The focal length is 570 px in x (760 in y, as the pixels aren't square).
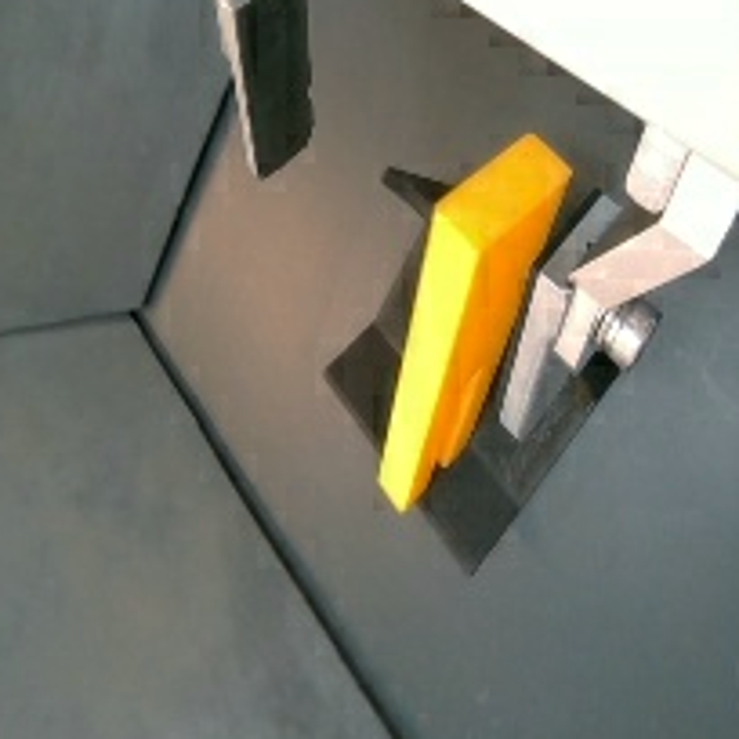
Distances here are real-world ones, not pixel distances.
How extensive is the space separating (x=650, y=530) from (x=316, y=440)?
0.677ft

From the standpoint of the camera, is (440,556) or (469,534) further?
(440,556)

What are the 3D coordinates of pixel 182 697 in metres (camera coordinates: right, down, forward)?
(-0.124, 0.163, 0.372)

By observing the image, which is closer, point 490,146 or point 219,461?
point 490,146

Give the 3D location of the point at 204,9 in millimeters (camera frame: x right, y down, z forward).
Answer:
(-108, -178, 367)

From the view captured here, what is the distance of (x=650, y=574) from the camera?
0.287m

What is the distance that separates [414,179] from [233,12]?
5.79 inches

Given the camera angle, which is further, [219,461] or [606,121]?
[219,461]

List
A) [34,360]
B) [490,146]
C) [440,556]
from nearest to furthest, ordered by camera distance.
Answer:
[490,146]
[440,556]
[34,360]

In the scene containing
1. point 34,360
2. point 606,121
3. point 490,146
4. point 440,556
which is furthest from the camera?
point 34,360

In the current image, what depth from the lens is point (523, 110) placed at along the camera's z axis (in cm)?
29.8

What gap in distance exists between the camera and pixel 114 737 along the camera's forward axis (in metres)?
0.363

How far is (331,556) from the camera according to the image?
1.282ft

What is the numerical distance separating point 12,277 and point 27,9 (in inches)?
6.15

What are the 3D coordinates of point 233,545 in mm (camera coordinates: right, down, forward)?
(-98, 95, 405)

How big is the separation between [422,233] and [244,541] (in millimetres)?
210

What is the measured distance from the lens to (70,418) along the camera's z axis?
1.433 ft

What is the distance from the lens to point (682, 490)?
0.277m

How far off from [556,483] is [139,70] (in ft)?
1.095

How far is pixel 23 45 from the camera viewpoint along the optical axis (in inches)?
14.51

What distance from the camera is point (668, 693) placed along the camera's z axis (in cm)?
28.8

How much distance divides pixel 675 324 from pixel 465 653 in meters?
0.186

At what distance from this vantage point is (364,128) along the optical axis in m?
0.347
